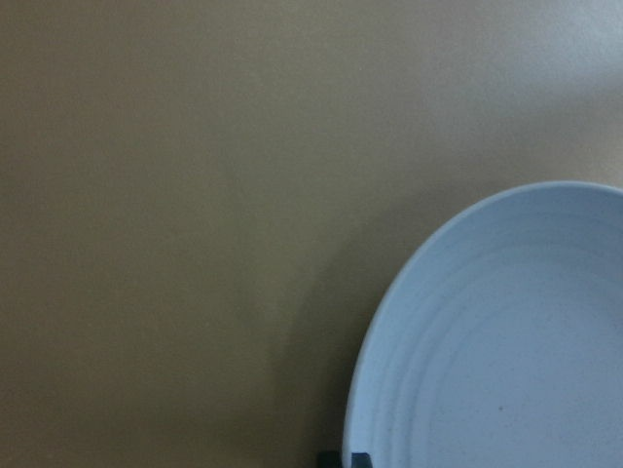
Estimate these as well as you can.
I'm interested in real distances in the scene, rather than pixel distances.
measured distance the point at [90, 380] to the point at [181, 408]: 3cm
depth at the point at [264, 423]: 17cm
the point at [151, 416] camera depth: 16cm
